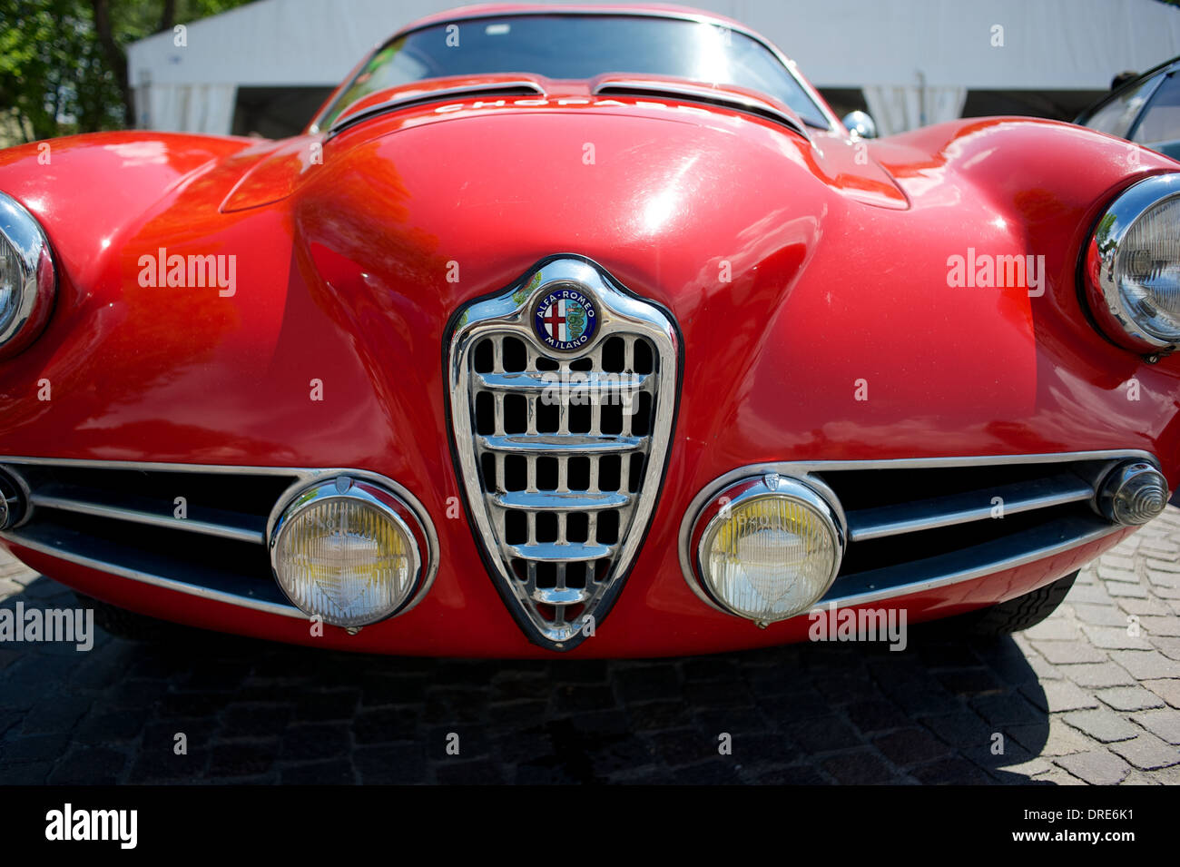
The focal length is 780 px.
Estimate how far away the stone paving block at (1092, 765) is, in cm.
172.4
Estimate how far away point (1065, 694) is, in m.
2.006
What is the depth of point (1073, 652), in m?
2.234
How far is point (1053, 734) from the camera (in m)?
1.835
